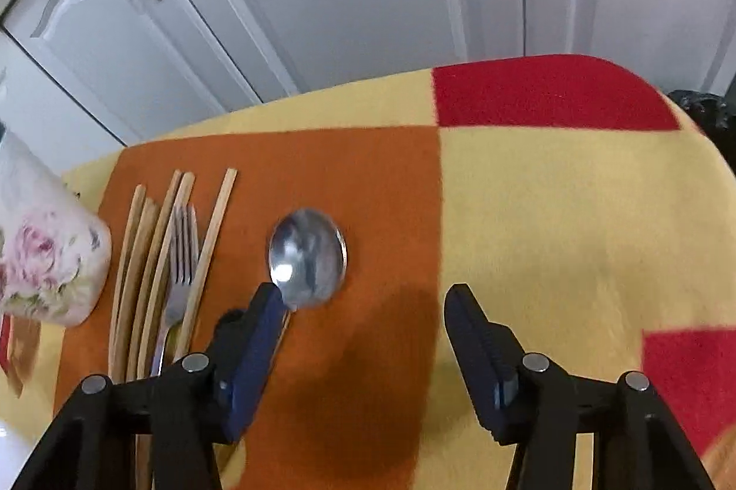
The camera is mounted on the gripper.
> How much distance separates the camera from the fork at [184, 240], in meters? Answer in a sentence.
In this image, the depth of the fork at [184, 240] is roughly 0.185 meters.
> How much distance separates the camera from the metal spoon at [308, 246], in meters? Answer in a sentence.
In this image, the depth of the metal spoon at [308, 246] is roughly 0.141 meters.
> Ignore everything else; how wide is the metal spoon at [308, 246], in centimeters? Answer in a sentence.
Side to side, the width of the metal spoon at [308, 246] is about 3.3 centimeters.
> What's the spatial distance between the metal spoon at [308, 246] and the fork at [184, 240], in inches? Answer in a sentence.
Between the metal spoon at [308, 246] and the fork at [184, 240], the distance is 3.5 inches.
